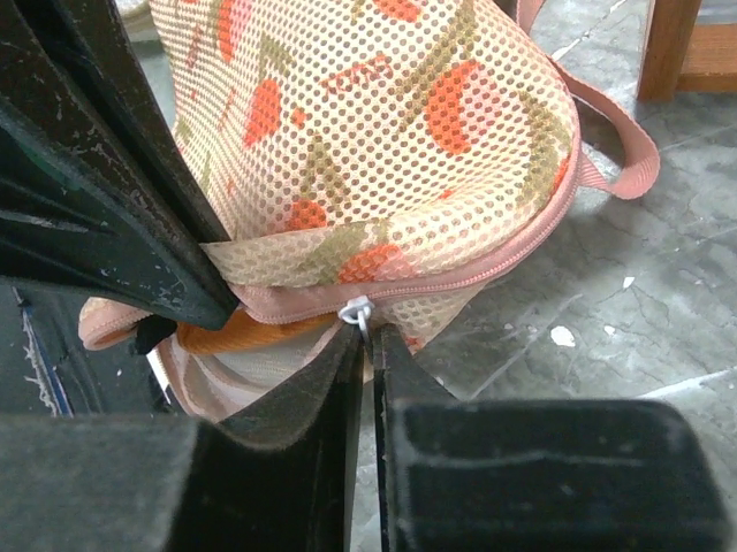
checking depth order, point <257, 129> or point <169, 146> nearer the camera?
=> point <169, 146>
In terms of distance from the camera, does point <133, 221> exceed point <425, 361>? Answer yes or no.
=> no
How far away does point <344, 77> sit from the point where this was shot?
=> approx. 150 mm
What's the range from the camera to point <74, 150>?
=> approx. 88 mm
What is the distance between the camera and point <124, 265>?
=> approx. 117 mm
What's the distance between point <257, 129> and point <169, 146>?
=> approx. 49 mm
